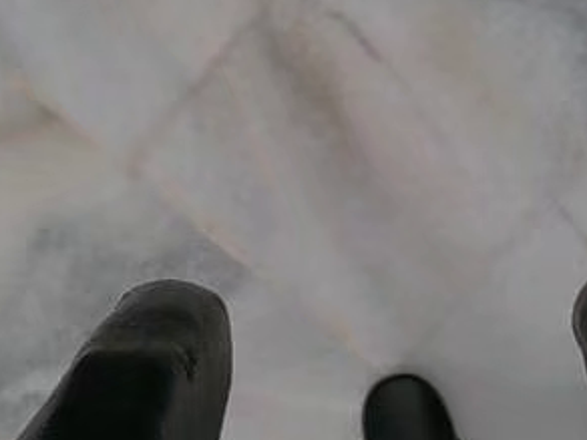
Along the camera's viewing axis, point (47, 342) is 688 millimeters out.
Of point (95, 149) and point (131, 376), the lower depth value goes to point (131, 376).
Seen from the camera, point (284, 203) lies at a depth of 670 millimeters.
Measured in 3D, the distance from point (95, 149) to point (47, 342) is 165 millimeters.
Point (585, 163) and point (382, 141) are 164 millimeters apart.
Relative to the camera, point (382, 141) sits at a depth of 664 millimeters.
